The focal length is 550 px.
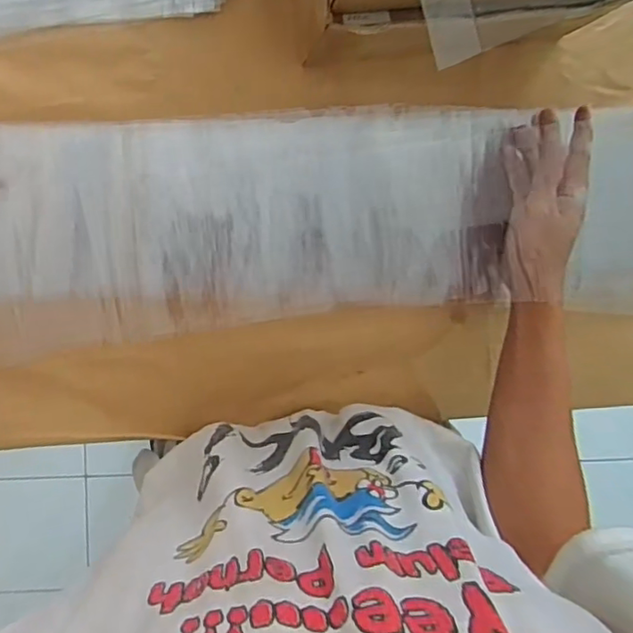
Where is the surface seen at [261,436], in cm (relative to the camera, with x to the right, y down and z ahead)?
(-4.9, 9.3, 46.0)

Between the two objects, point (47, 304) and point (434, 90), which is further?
point (434, 90)

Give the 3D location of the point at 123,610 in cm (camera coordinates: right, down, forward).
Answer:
(-10.1, 14.8, 28.8)

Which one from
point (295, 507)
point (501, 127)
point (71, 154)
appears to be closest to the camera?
point (295, 507)

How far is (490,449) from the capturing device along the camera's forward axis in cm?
50.0

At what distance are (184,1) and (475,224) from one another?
339 mm

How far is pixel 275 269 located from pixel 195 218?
0.292ft

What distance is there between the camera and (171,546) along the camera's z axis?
33.7 cm

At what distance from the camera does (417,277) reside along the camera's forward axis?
0.538 metres

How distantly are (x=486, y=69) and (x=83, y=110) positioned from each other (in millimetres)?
389

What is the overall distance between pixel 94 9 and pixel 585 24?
45.4 centimetres

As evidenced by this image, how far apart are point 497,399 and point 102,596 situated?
13.54 inches

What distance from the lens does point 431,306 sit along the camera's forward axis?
55.5 cm

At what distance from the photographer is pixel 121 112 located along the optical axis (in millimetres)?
468

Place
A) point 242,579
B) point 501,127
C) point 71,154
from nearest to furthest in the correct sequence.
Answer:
point 242,579, point 71,154, point 501,127

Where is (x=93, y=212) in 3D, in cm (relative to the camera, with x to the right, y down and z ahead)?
(-20.6, -9.6, 47.0)

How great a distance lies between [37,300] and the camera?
478 millimetres

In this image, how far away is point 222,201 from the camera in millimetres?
499

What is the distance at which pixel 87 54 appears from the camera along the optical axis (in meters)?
0.452

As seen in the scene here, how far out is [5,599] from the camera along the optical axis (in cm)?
134.9

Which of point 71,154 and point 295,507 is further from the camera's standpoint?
point 71,154

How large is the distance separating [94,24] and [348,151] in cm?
26.4

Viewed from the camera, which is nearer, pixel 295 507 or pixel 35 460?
pixel 295 507
